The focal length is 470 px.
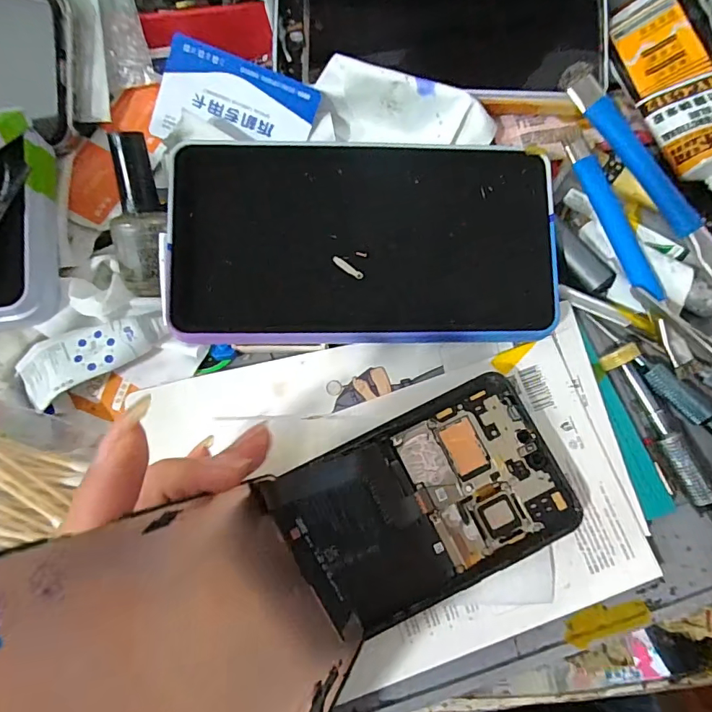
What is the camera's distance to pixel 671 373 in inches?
9.38

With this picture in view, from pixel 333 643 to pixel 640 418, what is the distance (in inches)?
7.21

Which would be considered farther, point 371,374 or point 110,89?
point 110,89

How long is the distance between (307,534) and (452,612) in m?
0.08

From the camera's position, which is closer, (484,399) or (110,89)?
(484,399)

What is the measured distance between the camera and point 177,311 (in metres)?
0.22

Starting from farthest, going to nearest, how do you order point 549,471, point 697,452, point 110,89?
point 110,89 > point 697,452 > point 549,471

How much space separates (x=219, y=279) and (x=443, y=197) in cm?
12.0

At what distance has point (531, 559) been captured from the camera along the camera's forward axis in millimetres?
216

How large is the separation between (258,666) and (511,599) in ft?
0.42

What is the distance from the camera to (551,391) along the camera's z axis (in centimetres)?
23.6

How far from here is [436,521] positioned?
213 mm

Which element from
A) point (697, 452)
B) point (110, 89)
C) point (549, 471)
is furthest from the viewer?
point (110, 89)

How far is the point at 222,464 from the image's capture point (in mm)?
158

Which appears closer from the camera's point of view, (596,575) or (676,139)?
(596,575)

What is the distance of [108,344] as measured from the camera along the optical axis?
0.748ft

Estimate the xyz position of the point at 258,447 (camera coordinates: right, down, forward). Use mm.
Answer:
(-37, 35, 181)

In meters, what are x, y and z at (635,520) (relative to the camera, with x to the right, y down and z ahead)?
(0.131, 0.077, 0.222)

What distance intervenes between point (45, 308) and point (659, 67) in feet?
1.12

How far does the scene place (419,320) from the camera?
0.23 m

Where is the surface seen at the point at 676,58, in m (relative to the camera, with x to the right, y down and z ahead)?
(0.169, -0.157, 0.249)

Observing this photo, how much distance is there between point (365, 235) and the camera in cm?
23.9

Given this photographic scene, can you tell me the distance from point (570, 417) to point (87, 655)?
213mm
